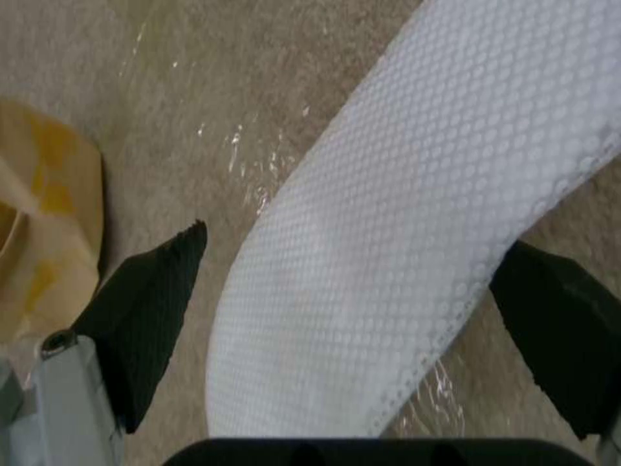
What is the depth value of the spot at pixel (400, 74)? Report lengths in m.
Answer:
0.140m
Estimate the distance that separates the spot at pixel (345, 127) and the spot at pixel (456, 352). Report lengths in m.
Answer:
0.092m
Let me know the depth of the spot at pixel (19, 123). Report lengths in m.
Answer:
0.216m
